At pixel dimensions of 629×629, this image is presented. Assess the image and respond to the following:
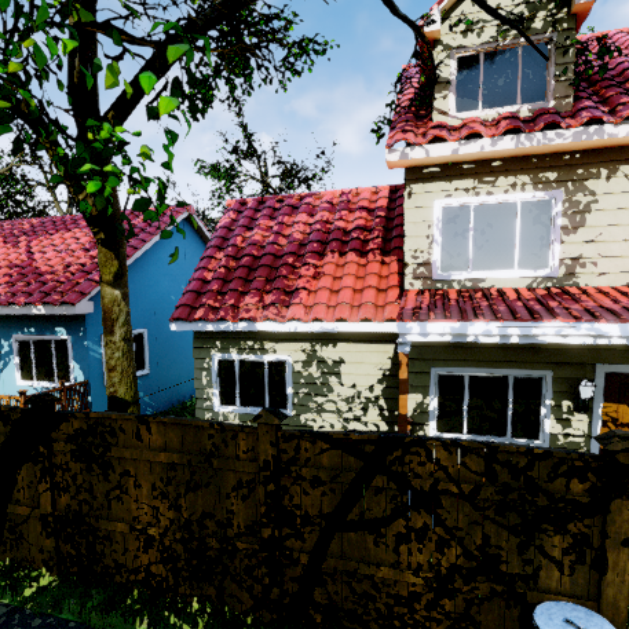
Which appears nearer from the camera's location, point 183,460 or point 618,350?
point 183,460

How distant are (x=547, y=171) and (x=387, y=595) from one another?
22.6ft

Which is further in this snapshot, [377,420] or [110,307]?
[377,420]

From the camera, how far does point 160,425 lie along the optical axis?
5.26 meters

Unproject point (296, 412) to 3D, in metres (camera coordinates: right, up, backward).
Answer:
(-0.42, -2.27, -9.91)

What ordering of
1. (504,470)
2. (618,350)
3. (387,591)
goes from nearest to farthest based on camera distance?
(504,470), (387,591), (618,350)

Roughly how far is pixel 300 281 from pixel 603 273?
5.61m

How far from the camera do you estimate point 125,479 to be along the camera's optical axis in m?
5.44

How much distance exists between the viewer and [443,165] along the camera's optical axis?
318 inches

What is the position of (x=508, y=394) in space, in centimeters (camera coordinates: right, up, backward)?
(346, -147, -800)

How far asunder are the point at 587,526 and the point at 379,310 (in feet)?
18.0

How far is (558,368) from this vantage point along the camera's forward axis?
7.74 metres

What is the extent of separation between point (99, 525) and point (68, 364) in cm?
699

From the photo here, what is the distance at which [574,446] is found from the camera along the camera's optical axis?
7.71 m

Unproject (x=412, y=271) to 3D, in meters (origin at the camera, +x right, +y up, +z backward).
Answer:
(1.77, 0.74, -8.28)

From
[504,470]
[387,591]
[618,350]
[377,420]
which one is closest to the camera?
[504,470]

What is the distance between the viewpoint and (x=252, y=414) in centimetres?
1020

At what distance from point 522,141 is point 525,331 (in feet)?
10.6

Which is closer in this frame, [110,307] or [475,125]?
[110,307]

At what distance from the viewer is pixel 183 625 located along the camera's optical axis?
491 cm

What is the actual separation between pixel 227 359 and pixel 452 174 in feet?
20.1

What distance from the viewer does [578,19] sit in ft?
25.2

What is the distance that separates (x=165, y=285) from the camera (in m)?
14.6
